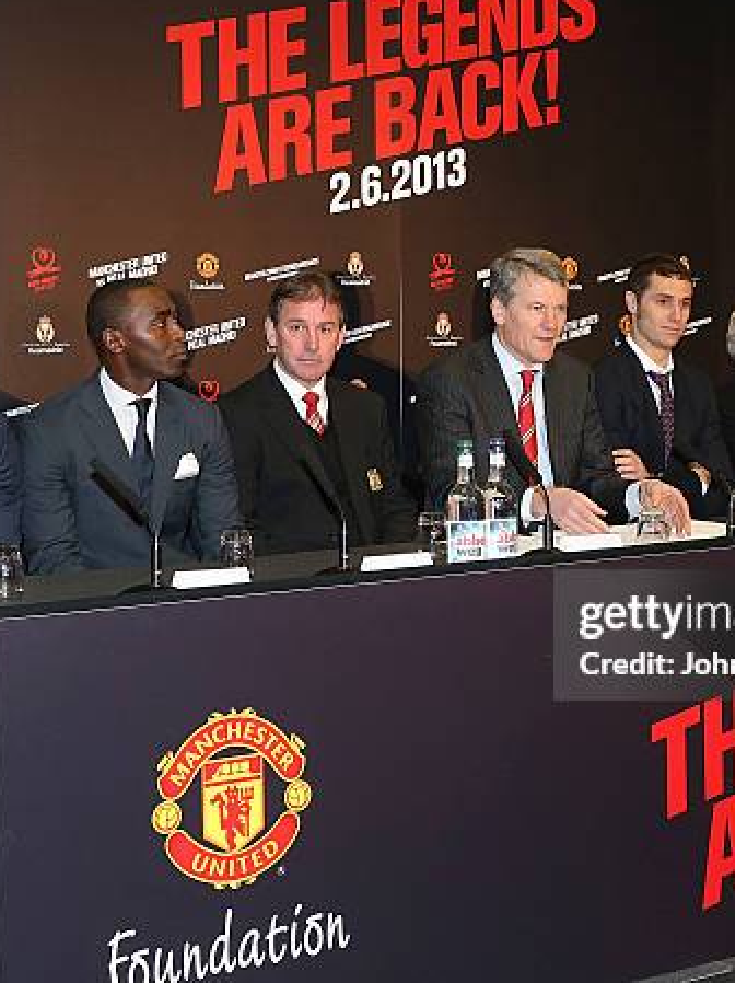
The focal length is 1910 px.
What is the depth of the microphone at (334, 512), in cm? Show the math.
Edges: (305, 457), (344, 572)
Physical size across the view ≈ 21.9 cm
Size in pixels = √((344 - 305)² + (572 - 457)²) = 121 px
Depth = focal length · physical size / size in pixels = 1910 · 21.9 / 121 = 345.7 cm
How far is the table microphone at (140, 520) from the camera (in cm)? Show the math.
Edges: (95, 460), (162, 588)
Physical size across the view ≈ 23.9 cm
Size in pixels = √((162 - 95)² + (588 - 460)²) = 144 px
Depth = focal length · physical size / size in pixels = 1910 · 23.9 / 144 = 317.0 cm
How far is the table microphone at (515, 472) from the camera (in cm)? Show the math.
Edges: (507, 437), (544, 548)
Physical size across the view ≈ 24.8 cm
Size in pixels = √((544 - 507)² + (548 - 437)²) = 117 px
Depth = focal length · physical size / size in pixels = 1910 · 24.8 / 117 = 404.9 cm
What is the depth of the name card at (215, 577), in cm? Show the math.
Edges: (170, 581), (250, 574)
Physical size across the view ≈ 13.6 cm
Size in pixels = √((250 - 170)² + (581 - 574)²) = 80 px
Depth = focal length · physical size / size in pixels = 1910 · 13.6 / 80 = 324.7 cm
